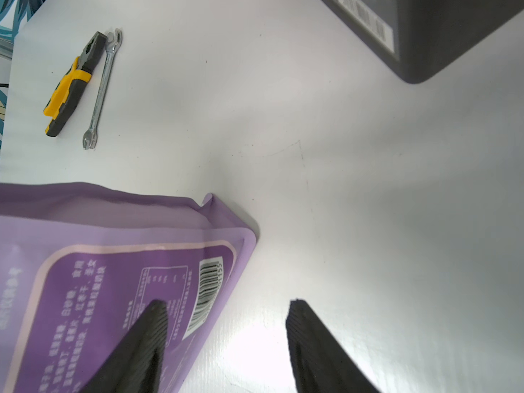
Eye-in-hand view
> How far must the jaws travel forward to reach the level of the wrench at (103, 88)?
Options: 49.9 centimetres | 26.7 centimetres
26.7 centimetres
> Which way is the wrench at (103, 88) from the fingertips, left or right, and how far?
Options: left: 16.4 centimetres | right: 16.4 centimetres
left: 16.4 centimetres
